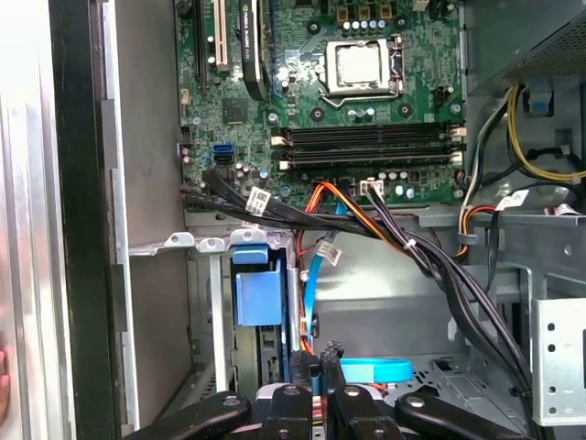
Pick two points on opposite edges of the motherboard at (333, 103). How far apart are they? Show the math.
Real span ≈ 24.2 cm
Edges: (179, 103), (462, 103)
Apparent span = 462 − 179 = 283 px
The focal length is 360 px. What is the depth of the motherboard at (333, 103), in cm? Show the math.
Depth = focal length × real span / apparent span = 360 × 24.2 / 283 = 30.8 cm
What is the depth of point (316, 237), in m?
0.282
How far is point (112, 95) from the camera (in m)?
0.165
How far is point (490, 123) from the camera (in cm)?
29.9
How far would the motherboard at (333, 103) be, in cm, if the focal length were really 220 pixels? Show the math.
Depth = focal length × real span / apparent span = 220 × 24.2 / 283 = 18.8 cm
